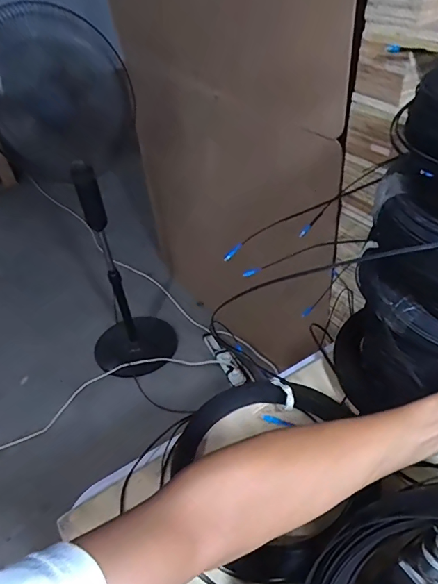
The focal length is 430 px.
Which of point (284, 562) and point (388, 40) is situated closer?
point (284, 562)

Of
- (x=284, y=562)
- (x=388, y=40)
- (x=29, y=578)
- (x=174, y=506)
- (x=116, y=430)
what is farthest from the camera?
(x=116, y=430)

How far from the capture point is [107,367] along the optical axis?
2032 millimetres

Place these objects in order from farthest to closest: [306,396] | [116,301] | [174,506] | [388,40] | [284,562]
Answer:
[116,301]
[388,40]
[306,396]
[284,562]
[174,506]

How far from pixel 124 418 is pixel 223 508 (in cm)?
153.9

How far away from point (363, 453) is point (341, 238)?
34.51 inches

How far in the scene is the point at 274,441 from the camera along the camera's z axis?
0.320 metres

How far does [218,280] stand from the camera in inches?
81.06

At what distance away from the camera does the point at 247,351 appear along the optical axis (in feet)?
5.935

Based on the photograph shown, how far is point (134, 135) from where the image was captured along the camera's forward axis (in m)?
2.310

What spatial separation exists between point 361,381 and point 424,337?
0.187 meters

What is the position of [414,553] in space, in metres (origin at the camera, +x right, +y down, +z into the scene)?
(0.156, 0.210, 0.309)

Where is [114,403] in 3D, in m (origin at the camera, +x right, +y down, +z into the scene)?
(-0.430, 0.465, 1.750)

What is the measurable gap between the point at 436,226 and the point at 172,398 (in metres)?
1.508

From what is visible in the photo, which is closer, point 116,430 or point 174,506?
point 174,506

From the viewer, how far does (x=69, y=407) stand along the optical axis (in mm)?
1746

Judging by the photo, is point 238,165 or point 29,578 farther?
point 238,165

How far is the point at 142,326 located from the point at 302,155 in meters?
1.013

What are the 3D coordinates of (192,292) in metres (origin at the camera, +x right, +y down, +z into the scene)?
(-0.130, 0.013, 2.233)

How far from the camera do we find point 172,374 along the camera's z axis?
1.847m

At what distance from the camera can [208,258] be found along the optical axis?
7.433 ft

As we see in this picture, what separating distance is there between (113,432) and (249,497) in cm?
155.8

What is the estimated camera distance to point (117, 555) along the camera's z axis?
0.779ft
